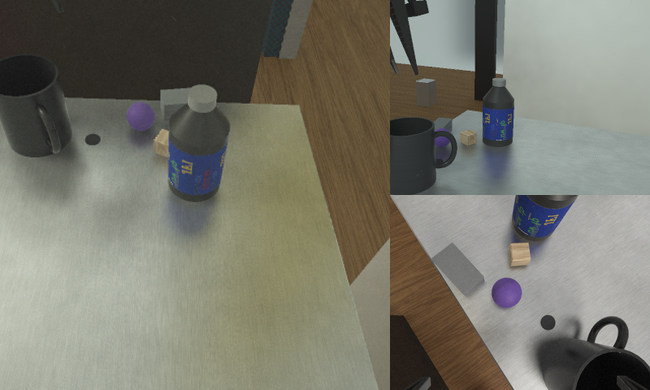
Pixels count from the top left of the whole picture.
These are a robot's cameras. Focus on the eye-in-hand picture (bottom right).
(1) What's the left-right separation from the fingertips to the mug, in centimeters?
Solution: right: 11.0 centimeters
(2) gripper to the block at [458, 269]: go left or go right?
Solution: left
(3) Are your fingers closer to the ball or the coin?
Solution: the ball
